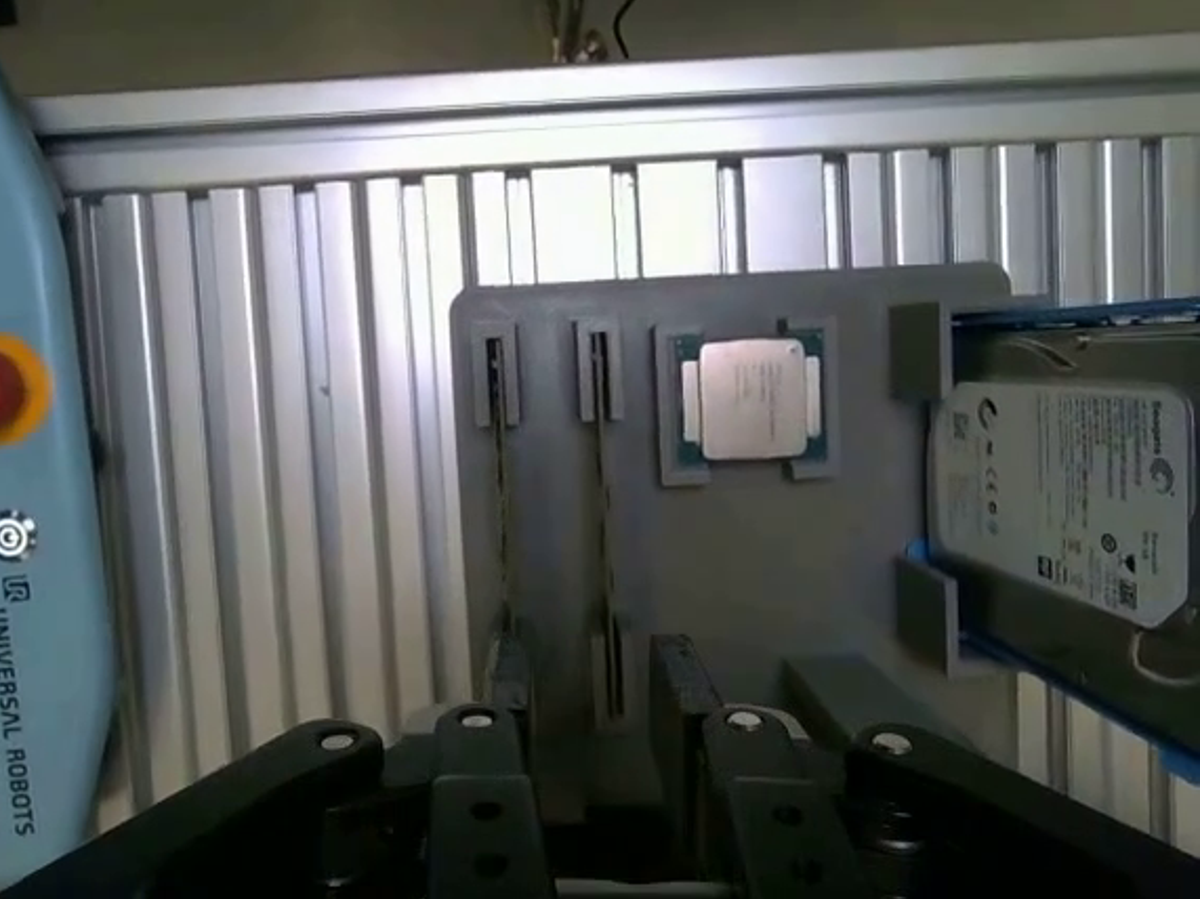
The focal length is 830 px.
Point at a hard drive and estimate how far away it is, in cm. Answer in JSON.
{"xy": [1062, 431], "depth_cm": 22.6}
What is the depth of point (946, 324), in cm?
26.7
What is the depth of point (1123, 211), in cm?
31.2
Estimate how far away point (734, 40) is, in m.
1.10
